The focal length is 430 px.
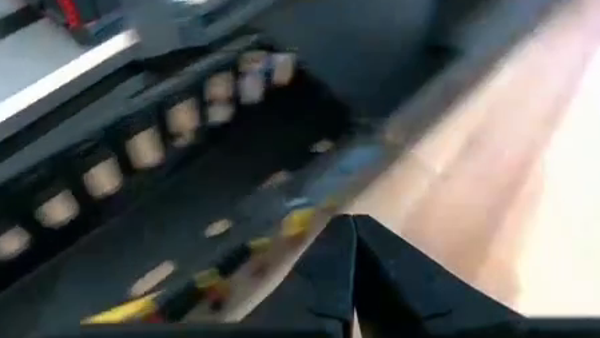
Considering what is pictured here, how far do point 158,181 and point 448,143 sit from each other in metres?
0.11

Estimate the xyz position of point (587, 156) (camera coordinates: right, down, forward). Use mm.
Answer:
(121, -5, 176)

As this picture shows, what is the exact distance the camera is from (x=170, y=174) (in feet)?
0.49

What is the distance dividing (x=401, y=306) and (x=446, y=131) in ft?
0.40

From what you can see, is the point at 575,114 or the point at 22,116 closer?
the point at 22,116

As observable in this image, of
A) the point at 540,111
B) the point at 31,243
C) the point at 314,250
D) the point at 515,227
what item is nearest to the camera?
the point at 314,250

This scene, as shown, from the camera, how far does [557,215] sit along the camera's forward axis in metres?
0.16

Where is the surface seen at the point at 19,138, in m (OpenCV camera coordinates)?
(-0.085, -0.009, 0.133)

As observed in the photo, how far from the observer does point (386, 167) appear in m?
0.16

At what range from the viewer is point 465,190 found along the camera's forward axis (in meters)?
0.16

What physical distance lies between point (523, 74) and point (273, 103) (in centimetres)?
11.9

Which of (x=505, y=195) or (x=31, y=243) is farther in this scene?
(x=505, y=195)

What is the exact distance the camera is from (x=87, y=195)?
0.14 m

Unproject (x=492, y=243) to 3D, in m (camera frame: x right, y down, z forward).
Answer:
(0.068, 0.027, 0.151)

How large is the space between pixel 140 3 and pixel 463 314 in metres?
0.14

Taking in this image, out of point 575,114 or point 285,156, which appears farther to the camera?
point 575,114

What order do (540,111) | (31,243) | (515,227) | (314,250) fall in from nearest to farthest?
(314,250), (31,243), (515,227), (540,111)

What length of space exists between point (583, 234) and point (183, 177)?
0.15 m

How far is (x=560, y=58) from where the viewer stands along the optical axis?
0.20 metres

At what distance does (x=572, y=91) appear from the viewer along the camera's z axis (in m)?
0.19

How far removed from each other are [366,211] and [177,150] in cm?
6.9

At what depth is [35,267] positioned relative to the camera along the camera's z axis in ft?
0.43

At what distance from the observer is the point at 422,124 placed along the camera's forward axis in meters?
0.17
